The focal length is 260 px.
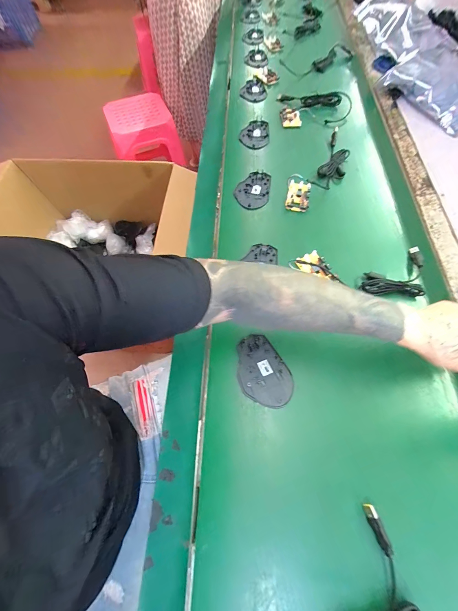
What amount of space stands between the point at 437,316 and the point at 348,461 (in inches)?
10.31

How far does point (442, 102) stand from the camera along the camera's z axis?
66.8 cm

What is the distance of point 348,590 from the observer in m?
0.293

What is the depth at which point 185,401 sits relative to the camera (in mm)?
376

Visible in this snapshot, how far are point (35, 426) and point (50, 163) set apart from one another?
37.26 inches

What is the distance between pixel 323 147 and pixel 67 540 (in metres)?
0.907

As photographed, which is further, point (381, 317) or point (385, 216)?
point (385, 216)

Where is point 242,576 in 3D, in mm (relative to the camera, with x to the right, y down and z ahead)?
(18, 369, 349)

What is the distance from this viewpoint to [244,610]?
322 mm

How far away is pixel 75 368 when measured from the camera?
21.6cm

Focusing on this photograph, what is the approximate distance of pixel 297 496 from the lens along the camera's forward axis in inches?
15.85

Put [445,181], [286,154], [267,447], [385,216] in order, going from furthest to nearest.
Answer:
[286,154]
[445,181]
[385,216]
[267,447]

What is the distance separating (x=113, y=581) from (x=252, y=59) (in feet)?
4.410

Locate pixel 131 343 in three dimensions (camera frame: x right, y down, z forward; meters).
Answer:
(-0.093, 0.037, 0.245)

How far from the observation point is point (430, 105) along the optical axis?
67.3cm

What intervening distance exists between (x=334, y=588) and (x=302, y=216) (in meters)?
0.566

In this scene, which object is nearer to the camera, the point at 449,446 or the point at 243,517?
the point at 449,446

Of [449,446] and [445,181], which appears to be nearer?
[449,446]

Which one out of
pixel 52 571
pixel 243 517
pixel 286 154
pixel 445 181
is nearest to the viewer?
pixel 52 571

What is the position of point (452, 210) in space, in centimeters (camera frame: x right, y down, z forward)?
(46.4, -19.6, 53.8)

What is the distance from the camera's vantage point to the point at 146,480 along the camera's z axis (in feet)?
1.492

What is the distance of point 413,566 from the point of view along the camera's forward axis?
324 millimetres

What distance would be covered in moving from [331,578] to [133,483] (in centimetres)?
31.2
